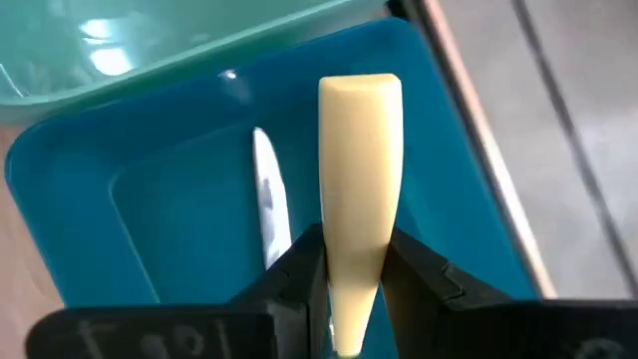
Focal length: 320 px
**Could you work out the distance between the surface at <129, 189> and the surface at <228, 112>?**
2.7 in

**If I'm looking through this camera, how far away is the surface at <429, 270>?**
2.8 in

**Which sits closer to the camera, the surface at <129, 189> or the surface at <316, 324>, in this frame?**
the surface at <316, 324>

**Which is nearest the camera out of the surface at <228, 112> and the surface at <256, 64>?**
the surface at <256, 64>

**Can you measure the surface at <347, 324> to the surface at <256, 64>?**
4.6 in

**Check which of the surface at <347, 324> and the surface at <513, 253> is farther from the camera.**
the surface at <513, 253>

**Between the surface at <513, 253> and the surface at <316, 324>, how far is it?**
5.4 in

